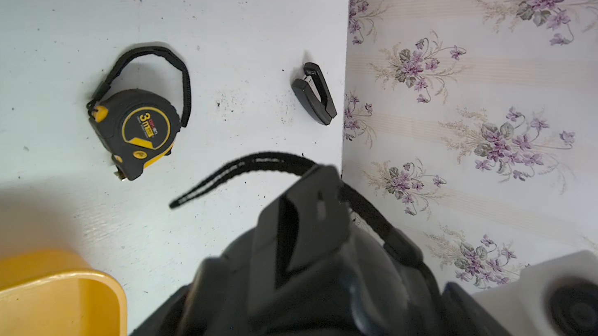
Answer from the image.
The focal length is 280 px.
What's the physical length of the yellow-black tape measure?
0.107 m.
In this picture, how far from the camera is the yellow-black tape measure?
0.238 m.
